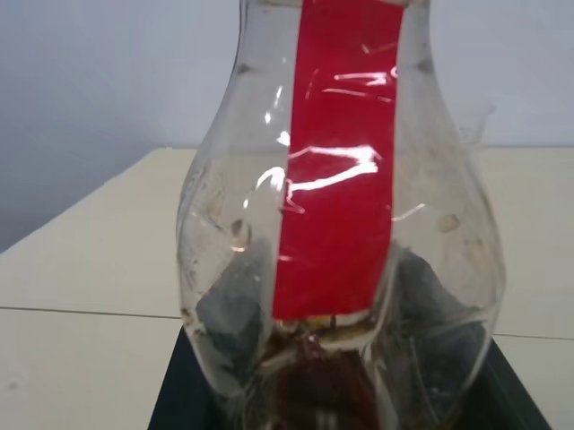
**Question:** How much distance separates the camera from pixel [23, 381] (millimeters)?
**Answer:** 190

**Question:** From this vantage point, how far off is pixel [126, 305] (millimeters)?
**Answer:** 243

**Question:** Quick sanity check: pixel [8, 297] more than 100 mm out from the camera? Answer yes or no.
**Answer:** Yes.

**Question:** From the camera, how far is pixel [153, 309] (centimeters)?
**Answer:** 24

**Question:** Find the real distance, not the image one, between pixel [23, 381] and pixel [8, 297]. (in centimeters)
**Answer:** 10

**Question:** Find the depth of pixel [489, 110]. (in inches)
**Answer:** 20

